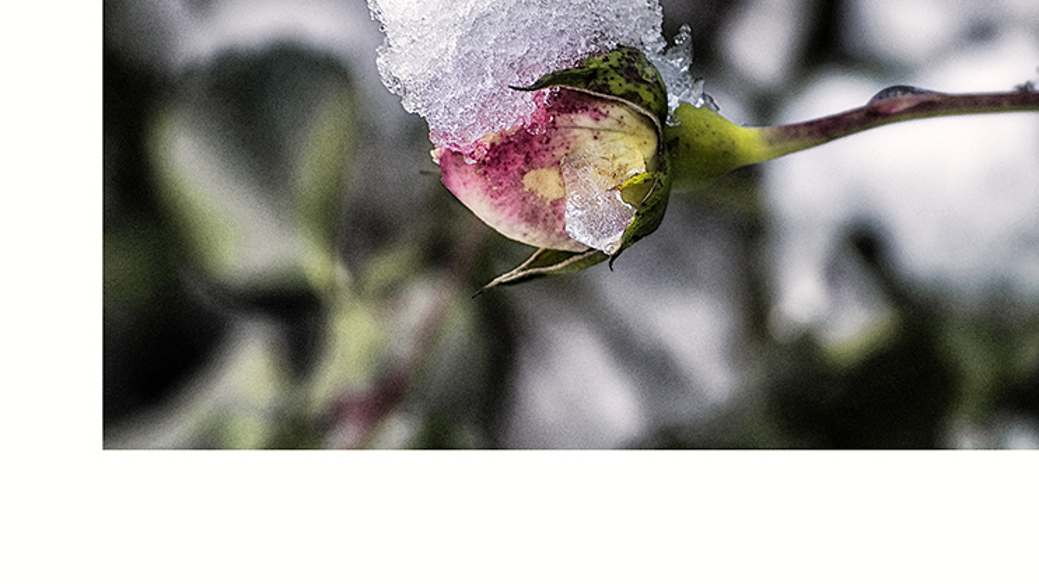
Would you say the flower bud sits under 6.4cm away from the camera? (Y/N)
Answer: N.
Could you tell me how far apart the green stem at (888, 107) and the flower bud at (574, 160) really are? Use a full sentence.
Answer: The distance of the green stem at (888, 107) from the flower bud at (574, 160) is about 3.4cm.
Distance from camera: which is greater, the green stem at (888, 107) or the surface at (261, 72)? Use a full sentence.
Answer: In terms of distance to the camera, between the green stem at (888, 107) and the surface at (261, 72) the larger belongs to the surface at (261, 72).
Which of these is closer to the viewer: the surface at (530, 79) or the surface at (438, 292)? Use a full sentence.
Answer: Of the surface at (530, 79) and the surface at (438, 292), the camera is closer to the surface at (530, 79).
Is the green sepal at (615, 80) more distant from the camera than 34cm? (Y/N)
Answer: N.
the camera and the surface at (205, 324) more than 50cm apart? (Y/N)
Answer: N.
Measure the surface at (261, 72) to the green sepal at (615, 80), straight line. Use a full sentence.
Answer: Measured in 3D, the distance from the surface at (261, 72) to the green sepal at (615, 80) is 7.9cm.
